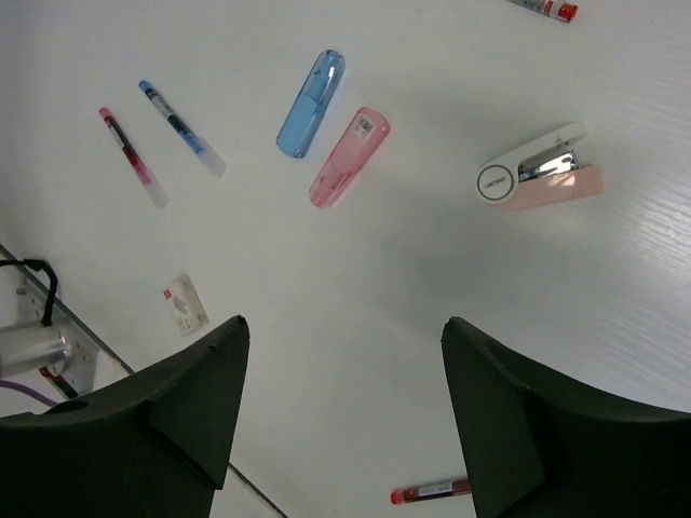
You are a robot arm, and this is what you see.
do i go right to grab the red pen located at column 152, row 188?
no
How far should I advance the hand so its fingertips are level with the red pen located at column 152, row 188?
27.6 centimeters
